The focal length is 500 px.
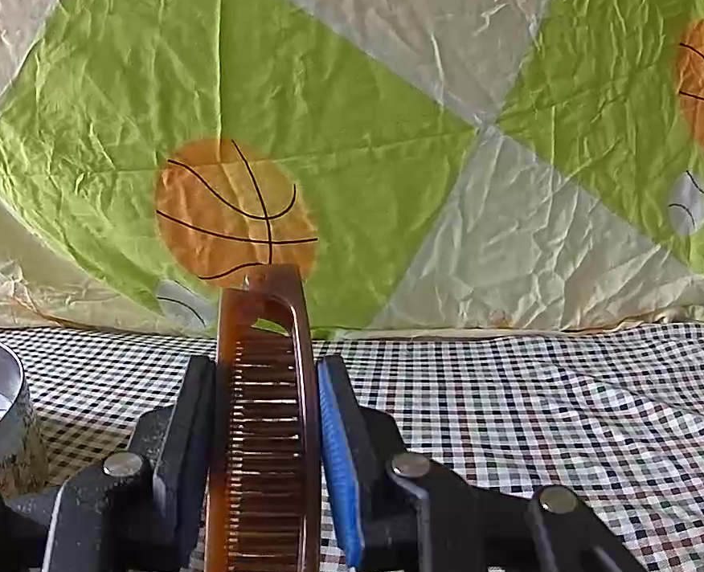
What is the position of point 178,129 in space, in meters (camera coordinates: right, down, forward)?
(-0.157, -0.144, 0.419)

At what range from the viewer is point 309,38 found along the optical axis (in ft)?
1.315

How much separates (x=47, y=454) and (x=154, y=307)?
0.234 m

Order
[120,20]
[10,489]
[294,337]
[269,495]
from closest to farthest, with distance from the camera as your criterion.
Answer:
[269,495]
[294,337]
[10,489]
[120,20]

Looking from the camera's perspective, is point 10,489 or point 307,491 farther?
point 10,489

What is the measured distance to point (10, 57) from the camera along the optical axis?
15.23 inches

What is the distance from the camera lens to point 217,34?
0.396 metres

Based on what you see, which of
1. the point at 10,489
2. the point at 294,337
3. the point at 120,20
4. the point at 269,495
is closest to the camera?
the point at 269,495

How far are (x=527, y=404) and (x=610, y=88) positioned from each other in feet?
1.011

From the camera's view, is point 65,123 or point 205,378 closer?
point 205,378

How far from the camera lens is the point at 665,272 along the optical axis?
0.458 meters

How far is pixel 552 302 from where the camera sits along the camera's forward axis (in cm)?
47.2

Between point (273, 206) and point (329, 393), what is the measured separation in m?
0.356

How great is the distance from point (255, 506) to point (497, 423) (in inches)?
11.26

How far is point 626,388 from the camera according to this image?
363 mm

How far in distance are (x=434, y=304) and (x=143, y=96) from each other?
344 millimetres

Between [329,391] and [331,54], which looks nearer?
[329,391]

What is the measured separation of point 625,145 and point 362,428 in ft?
1.529

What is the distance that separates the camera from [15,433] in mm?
218

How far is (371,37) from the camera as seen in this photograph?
1.321ft

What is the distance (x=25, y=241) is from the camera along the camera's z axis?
0.466 metres

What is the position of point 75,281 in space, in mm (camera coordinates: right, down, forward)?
(-303, -1, 484)

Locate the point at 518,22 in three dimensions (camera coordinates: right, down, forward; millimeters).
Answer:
(168, -240, 400)
